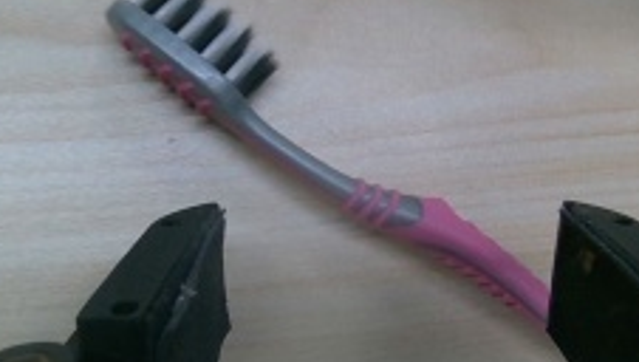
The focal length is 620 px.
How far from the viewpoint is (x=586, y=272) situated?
88 millimetres

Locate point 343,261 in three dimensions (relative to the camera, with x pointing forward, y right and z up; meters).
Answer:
(0.128, 0.005, -0.017)

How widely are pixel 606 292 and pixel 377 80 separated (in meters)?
0.071

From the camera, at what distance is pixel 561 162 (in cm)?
14.5

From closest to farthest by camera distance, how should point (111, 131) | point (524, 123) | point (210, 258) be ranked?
point (210, 258)
point (111, 131)
point (524, 123)

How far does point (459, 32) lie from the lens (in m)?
0.143

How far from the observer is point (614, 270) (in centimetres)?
8.1

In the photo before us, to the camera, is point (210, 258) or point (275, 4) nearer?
point (210, 258)

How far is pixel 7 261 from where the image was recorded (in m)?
0.112

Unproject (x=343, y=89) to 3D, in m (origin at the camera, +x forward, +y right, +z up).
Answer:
(0.134, 0.005, 0.020)

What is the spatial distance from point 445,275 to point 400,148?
0.097 feet

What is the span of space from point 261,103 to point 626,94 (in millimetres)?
92

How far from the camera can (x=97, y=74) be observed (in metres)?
0.121

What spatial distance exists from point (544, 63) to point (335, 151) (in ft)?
0.190

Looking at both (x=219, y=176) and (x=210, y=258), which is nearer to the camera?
(x=210, y=258)

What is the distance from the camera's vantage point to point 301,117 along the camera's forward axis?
131 mm

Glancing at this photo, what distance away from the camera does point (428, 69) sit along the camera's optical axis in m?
0.140

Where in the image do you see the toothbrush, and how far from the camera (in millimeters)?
(326,162), 130 millimeters
